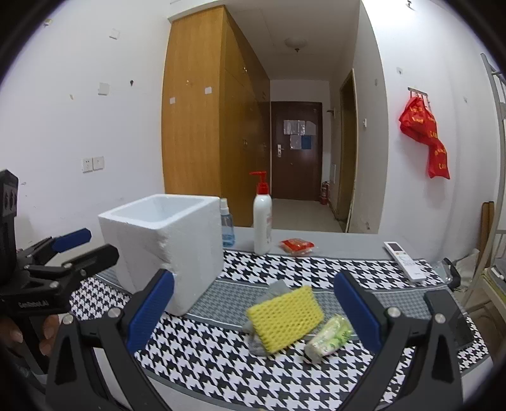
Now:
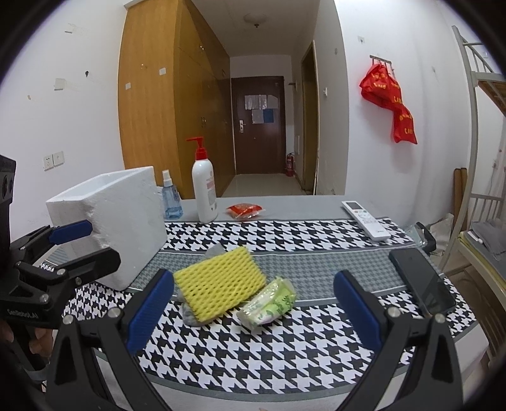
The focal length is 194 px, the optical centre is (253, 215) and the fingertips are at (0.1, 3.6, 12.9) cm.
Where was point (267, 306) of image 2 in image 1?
[330, 340]
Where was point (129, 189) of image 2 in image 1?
[198, 220]
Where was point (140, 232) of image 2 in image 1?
[203, 262]
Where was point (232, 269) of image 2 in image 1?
[299, 306]
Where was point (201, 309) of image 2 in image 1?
[273, 342]
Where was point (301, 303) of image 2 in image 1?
[353, 337]
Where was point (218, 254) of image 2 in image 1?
[285, 292]
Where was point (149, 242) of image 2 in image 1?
[210, 271]
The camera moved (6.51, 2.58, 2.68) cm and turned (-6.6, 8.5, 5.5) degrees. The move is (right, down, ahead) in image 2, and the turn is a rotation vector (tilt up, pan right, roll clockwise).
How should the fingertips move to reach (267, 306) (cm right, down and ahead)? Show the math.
Same point in image 1: (330, 340)
Lens distortion: too large to triangulate
Depth ≈ 19.5 cm
Right of the camera ≈ 1.5 cm
Down from the camera ≈ 9.9 cm
Offset = (right, down, depth) − fingertips = (1.5, 9.9, 19.5) − (0.1, 3.6, 12.9) = (1.4, 6.3, 6.6) cm
Between the fingers? no
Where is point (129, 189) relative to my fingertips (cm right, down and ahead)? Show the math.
Same point in image 1: (198, 220)
Lens distortion: too large to triangulate
Depth ≈ 26.1 cm
Right of the camera ≈ -19.6 cm
Down from the camera ≈ -4.0 cm
Offset = (right, down, depth) − fingertips = (-19.6, -4.0, 26.1) − (0.1, 3.6, 12.9) = (-19.7, -7.6, 13.2) cm
Between the fingers? no
